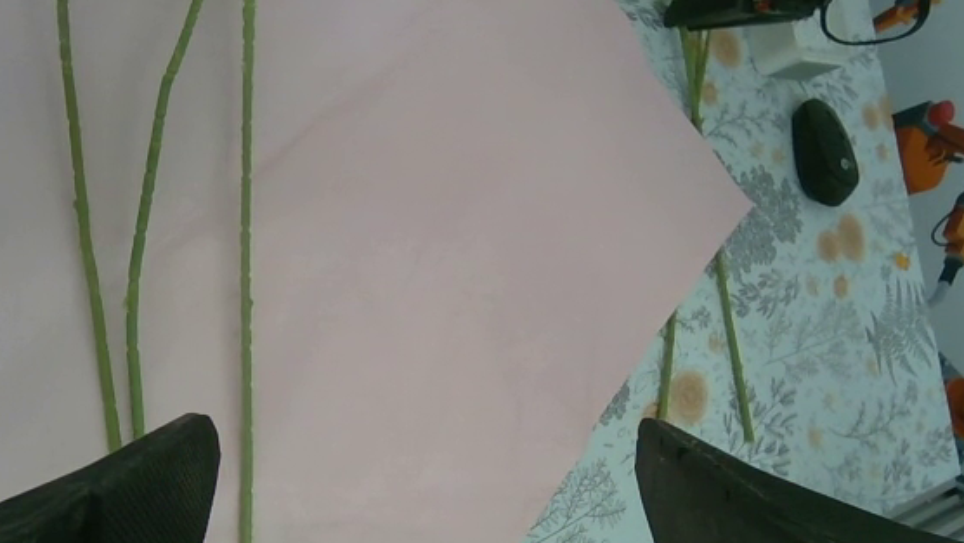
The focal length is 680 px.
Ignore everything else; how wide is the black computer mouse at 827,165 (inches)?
A grasp on the black computer mouse at 827,165 requires a jaw opening of about 2.0 inches.
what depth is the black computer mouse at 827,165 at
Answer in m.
The black computer mouse at 827,165 has a depth from the camera of 0.579 meters.
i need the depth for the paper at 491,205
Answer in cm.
The distance from the camera to the paper at 491,205 is 42.7 centimeters.
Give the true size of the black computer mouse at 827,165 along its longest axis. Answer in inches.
The maximum extent of the black computer mouse at 827,165 is roughly 3.7 inches.
